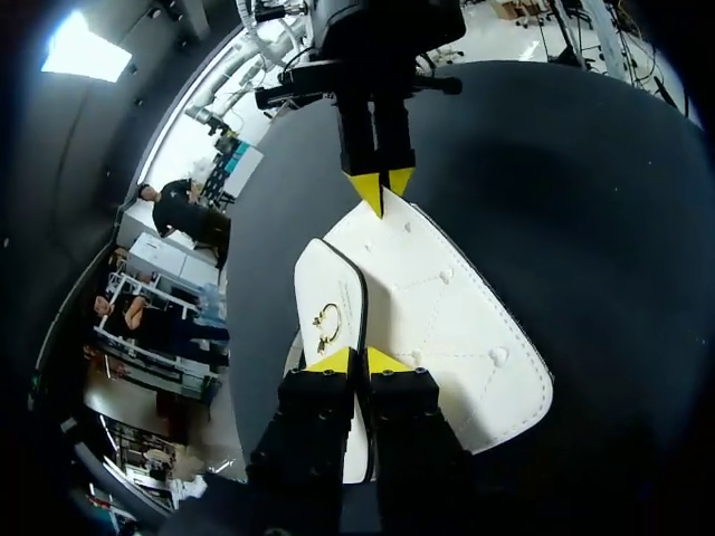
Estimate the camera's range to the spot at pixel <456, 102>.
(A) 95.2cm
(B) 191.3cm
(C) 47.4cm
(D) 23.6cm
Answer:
D
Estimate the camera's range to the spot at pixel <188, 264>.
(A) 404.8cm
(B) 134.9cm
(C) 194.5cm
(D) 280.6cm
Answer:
A
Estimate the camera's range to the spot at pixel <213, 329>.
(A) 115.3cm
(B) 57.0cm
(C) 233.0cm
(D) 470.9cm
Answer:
C
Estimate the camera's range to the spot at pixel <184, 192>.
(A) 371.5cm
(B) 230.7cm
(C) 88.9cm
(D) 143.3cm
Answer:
B
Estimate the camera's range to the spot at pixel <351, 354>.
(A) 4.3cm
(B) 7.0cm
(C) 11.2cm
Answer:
C
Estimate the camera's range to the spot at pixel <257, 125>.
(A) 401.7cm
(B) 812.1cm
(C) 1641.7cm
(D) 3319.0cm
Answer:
A
